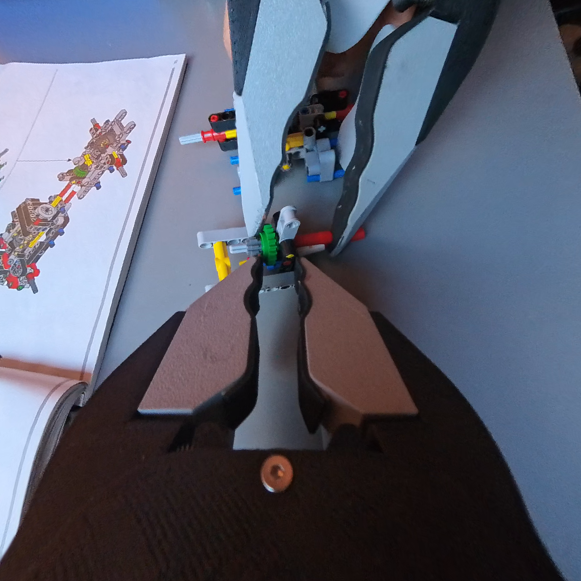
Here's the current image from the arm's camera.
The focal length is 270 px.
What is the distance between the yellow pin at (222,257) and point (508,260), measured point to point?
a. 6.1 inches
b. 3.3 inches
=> a
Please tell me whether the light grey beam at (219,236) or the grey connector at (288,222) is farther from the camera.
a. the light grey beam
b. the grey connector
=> a
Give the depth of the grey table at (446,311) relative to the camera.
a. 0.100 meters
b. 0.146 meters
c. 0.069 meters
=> b
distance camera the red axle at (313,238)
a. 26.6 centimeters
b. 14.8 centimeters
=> b
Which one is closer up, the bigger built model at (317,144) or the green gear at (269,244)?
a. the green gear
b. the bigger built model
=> a
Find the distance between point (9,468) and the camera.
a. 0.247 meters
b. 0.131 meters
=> b
